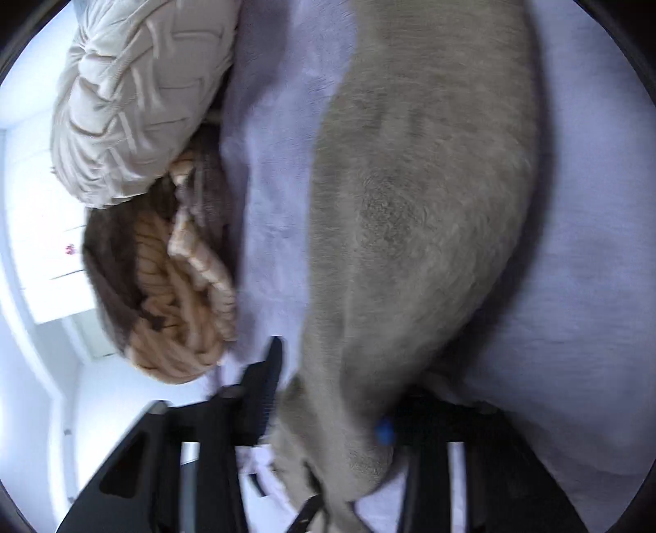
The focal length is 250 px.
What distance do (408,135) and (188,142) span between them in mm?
206

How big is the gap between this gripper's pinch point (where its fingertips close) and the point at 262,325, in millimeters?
122

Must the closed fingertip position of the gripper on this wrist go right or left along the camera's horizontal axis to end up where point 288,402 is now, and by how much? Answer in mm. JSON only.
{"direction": "left", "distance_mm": 25}

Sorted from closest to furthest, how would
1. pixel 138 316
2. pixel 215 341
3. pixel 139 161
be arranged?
1. pixel 139 161
2. pixel 138 316
3. pixel 215 341

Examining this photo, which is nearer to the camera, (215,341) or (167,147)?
(167,147)

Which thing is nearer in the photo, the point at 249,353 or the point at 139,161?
the point at 139,161

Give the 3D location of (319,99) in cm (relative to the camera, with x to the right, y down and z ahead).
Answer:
(-0.1, -9.1, 10.4)

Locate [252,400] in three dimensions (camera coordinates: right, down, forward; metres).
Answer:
(-0.023, 0.040, 0.074)

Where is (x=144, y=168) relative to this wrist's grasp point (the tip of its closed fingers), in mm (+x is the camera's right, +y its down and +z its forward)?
(-147, -128, 26)

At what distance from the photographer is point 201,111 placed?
0.16 metres

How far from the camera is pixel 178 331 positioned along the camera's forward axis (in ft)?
0.95

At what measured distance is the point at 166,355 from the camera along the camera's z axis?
0.28 m

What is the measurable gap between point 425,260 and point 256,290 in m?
0.19

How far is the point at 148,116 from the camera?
0.12 meters

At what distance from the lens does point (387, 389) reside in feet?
0.27

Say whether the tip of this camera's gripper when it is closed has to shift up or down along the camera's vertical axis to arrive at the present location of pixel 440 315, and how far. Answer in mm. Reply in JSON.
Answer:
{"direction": "up", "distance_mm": 27}

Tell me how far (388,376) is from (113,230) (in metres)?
0.34

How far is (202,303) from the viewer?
30.1 cm

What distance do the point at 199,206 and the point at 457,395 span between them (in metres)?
0.23

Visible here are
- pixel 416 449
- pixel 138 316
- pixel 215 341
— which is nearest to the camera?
pixel 416 449

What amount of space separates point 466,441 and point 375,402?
0.120 feet

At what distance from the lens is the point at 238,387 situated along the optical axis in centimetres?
7.9

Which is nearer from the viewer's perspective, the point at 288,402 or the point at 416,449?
the point at 416,449

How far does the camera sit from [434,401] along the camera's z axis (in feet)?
0.23

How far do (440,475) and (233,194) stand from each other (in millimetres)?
243

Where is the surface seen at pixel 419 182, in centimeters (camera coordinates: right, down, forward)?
(2.7, -2.6, 6.1)

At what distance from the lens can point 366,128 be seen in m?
0.07
